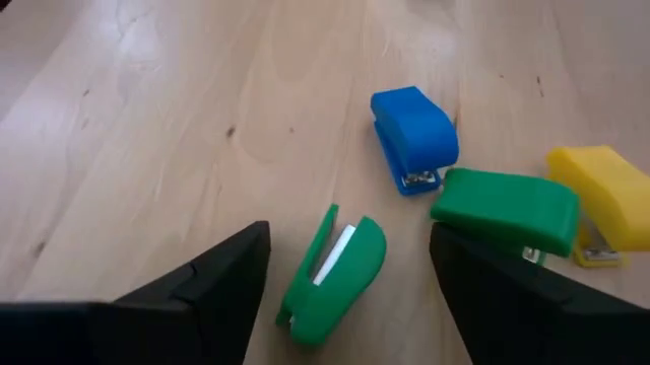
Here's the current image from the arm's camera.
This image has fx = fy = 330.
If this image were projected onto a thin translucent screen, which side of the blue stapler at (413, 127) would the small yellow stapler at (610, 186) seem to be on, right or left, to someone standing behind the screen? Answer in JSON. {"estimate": "left"}
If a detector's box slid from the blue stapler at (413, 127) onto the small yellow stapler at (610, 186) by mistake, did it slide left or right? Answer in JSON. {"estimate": "right"}
